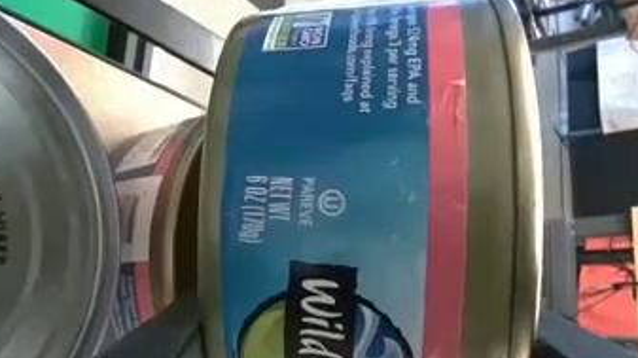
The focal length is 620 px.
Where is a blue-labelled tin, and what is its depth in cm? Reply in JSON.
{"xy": [353, 224], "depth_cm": 8.2}
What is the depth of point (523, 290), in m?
0.08
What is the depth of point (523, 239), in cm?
7.9
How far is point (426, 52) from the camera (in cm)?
8.6
